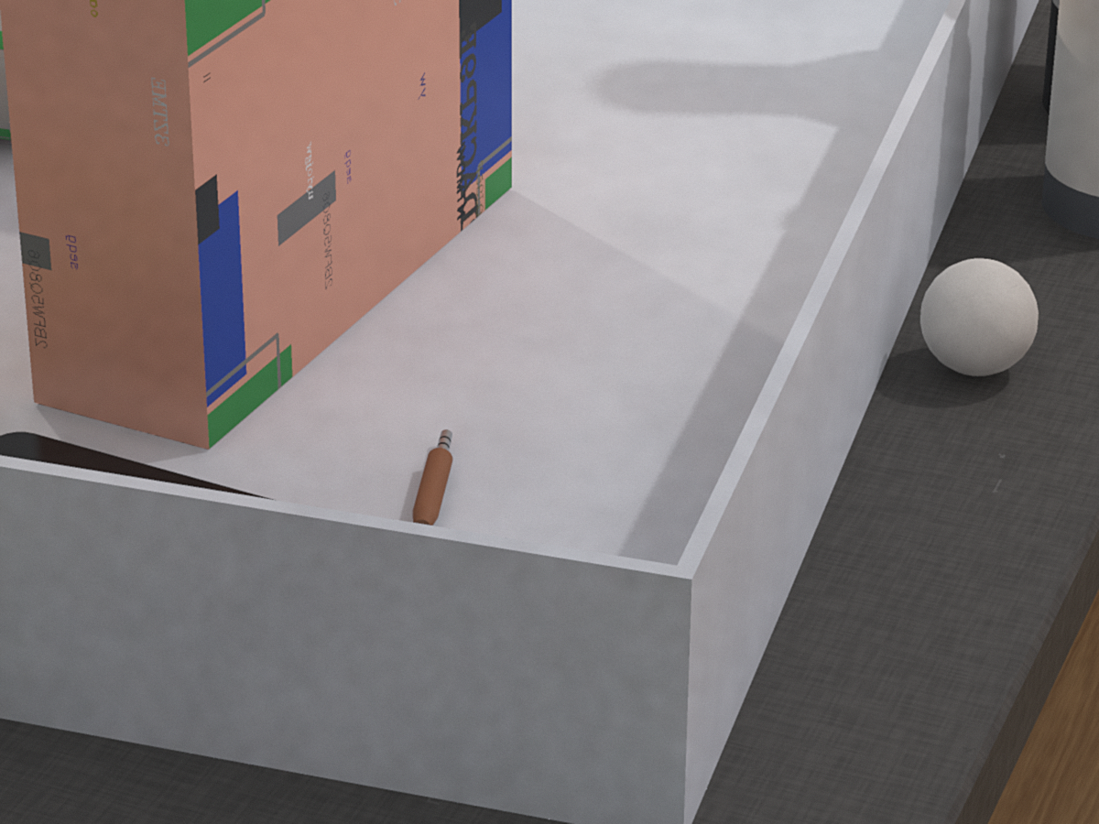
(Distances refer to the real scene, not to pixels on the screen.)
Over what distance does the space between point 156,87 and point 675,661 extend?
0.769 feet

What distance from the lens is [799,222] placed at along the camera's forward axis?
1.046 metres

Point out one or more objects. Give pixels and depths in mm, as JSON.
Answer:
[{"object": "ball", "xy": [979, 317], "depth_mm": 942}]

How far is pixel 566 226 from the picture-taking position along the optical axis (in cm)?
104.3

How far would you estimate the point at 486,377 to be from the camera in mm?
956

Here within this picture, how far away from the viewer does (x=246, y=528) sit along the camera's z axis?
758 millimetres

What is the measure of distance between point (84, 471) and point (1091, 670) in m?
1.227

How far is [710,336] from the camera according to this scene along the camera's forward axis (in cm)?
97.9

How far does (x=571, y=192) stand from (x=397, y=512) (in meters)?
0.207

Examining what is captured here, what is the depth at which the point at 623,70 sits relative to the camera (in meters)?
1.151

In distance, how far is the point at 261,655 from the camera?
2.543 feet

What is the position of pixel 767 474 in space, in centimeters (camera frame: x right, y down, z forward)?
(5.5, 1.6, 80.3)

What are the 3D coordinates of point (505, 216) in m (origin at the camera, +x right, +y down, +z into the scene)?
(-0.014, -0.064, 1.049)

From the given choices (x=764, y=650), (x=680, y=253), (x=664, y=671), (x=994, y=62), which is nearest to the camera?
(x=664, y=671)

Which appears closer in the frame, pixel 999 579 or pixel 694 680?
pixel 694 680

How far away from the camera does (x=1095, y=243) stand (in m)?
1.041

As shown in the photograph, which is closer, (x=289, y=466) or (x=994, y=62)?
(x=289, y=466)

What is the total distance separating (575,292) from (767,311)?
0.060 m
